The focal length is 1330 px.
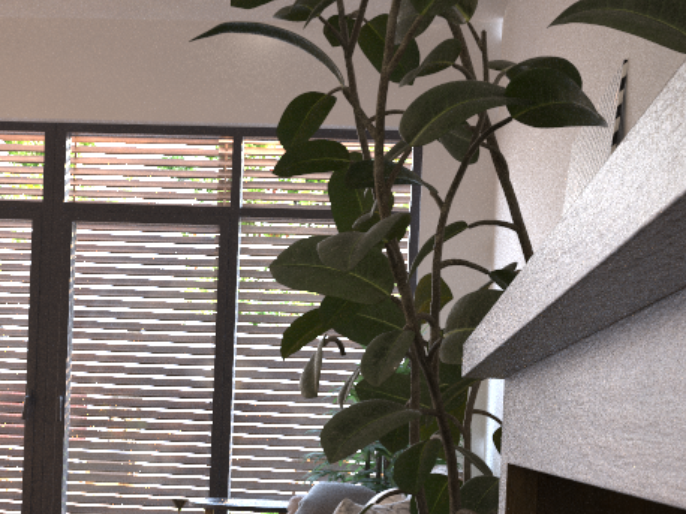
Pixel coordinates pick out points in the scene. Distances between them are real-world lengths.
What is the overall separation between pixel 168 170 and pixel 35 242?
946 millimetres

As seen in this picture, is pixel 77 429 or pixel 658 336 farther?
pixel 77 429

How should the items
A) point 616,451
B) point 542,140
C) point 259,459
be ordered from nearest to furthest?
point 616,451 < point 542,140 < point 259,459

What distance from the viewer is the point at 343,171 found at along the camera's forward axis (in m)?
2.76

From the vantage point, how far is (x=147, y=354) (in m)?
8.27

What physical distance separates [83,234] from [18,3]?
4.72 ft

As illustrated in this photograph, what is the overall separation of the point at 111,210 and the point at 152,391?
1153mm

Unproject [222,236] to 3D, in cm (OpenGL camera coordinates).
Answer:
(-75, 13, -827)

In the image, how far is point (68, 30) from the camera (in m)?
8.37

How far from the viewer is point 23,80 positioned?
27.4 ft

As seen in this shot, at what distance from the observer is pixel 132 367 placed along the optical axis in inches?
325

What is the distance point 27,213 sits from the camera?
834 centimetres

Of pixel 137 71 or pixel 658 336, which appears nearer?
pixel 658 336

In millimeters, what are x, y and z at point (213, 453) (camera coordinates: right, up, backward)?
(-799, -1203, -8091)

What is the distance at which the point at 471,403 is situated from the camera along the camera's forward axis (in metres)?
2.38

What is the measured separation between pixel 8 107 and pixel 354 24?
20.4ft

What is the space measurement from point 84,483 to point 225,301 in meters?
1.44

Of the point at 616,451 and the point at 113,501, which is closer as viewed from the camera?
the point at 616,451

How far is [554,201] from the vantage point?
16.0 ft

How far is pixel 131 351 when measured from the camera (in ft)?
27.1

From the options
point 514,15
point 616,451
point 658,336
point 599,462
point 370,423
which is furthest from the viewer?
point 514,15

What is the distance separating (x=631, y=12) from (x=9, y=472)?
7.32m

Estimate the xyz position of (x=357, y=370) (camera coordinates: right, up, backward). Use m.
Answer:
(0.02, -0.19, -2.18)
